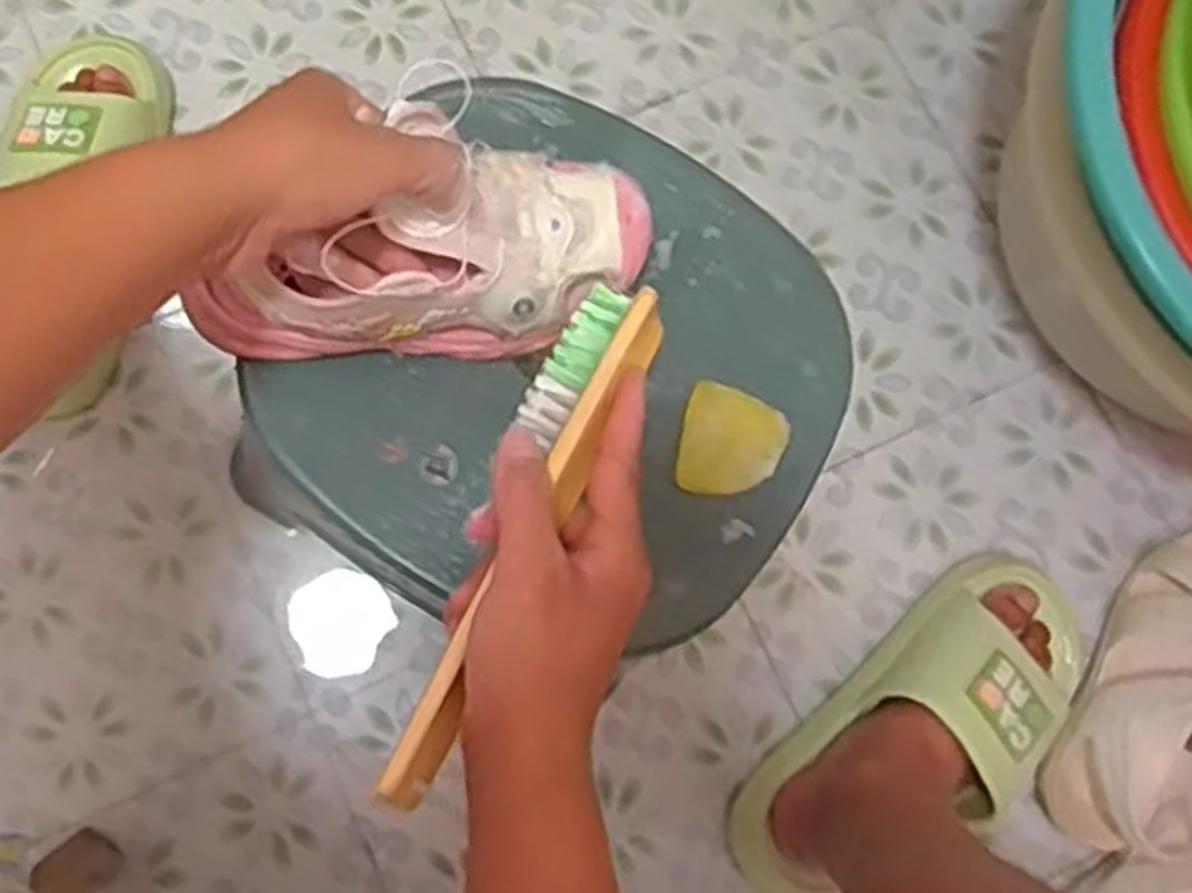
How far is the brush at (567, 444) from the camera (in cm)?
40.7
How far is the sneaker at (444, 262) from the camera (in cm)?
46.7
